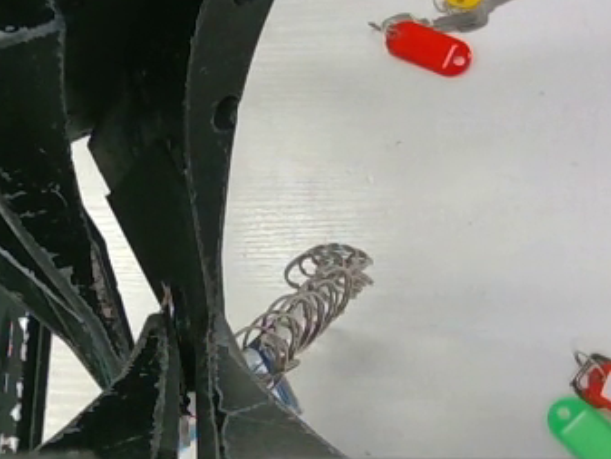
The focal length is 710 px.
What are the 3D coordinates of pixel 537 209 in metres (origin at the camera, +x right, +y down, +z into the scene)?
(0.119, -0.010, 0.391)

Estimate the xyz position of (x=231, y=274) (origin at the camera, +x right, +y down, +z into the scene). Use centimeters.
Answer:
(-4.1, 2.5, 38.6)

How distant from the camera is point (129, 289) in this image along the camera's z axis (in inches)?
15.18

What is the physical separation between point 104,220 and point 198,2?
286mm

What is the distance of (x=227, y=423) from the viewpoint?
0.284 feet

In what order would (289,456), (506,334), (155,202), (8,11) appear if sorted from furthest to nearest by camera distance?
(506,334)
(155,202)
(8,11)
(289,456)

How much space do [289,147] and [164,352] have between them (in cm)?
30.0

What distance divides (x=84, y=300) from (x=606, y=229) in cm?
30.9

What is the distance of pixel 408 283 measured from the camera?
38.2cm

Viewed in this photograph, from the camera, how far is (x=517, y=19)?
1.383ft

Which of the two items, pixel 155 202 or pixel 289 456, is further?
pixel 155 202

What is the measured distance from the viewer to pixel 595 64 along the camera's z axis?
1.352 feet

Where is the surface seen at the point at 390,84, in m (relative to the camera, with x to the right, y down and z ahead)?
(0.047, -0.082, 0.414)

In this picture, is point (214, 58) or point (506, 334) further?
point (506, 334)

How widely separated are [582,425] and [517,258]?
0.283 feet

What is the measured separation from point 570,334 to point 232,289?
0.563ft

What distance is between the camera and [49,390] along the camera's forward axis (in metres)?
0.37

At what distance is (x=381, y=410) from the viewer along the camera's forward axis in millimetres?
364

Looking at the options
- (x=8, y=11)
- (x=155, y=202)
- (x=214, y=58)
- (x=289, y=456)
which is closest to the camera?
(x=289, y=456)

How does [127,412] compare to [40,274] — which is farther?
[40,274]

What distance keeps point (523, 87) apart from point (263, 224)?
16.0 centimetres

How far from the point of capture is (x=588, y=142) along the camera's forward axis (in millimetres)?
400

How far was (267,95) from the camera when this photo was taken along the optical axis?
1.362 ft
